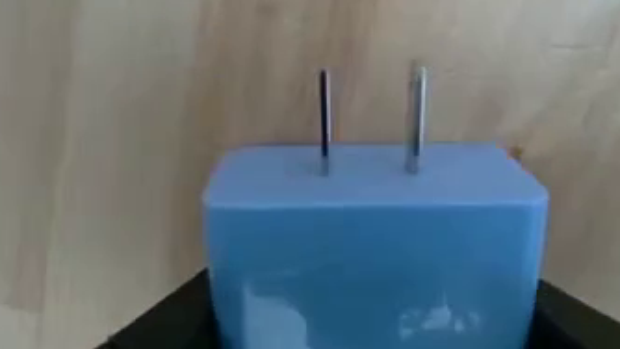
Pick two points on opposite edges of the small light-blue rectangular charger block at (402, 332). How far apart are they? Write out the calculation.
True size ~ 4.2 cm
Opposite edges: (221, 334), (527, 331)
Size in the image = sqrt((527 - 221)**2 + (334 - 331)**2) = 306 px
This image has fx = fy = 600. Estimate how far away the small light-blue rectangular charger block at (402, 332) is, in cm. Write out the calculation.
Depth = focal length * true size / size in the image = 600 * 4.2 / 306 = 8.2 cm
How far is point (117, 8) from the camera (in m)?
0.09
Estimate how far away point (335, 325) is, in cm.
8.1
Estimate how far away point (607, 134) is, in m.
0.10
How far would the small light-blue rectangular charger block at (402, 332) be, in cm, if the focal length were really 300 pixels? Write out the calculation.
Depth = focal length * true size / size in the image = 300 * 4.2 / 306 = 4.1 cm
